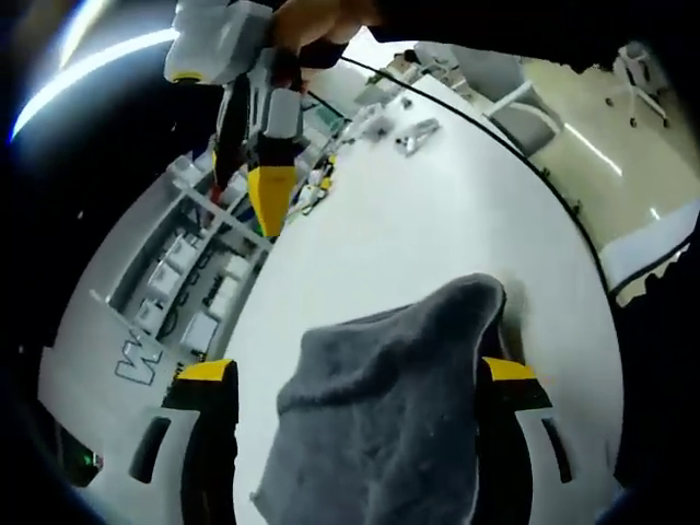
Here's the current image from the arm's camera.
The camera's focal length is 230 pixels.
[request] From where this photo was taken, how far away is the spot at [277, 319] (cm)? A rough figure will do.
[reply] Roughly 57 cm
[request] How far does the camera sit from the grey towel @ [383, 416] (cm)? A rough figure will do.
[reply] Roughly 18 cm
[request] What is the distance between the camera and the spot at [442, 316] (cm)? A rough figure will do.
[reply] Roughly 18 cm
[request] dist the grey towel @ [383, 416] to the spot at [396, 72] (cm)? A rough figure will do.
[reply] Roughly 400 cm
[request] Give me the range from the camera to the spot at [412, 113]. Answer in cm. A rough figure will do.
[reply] Roughly 72 cm
